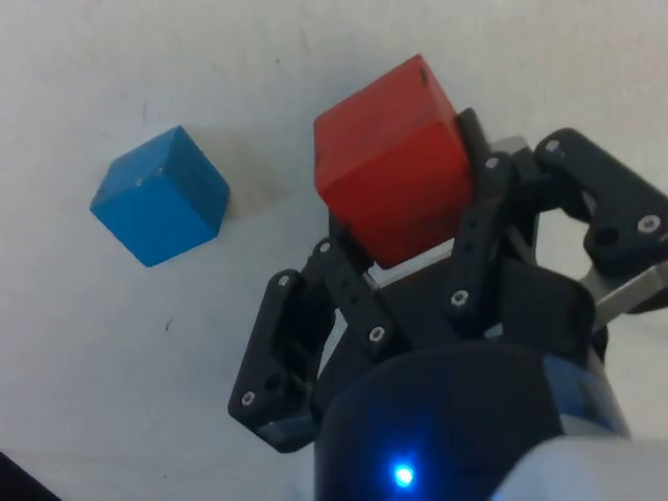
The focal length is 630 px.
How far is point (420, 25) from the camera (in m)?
0.32
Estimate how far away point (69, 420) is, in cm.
54.8
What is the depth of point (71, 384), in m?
0.52
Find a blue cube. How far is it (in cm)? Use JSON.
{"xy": [161, 197], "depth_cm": 33.2}
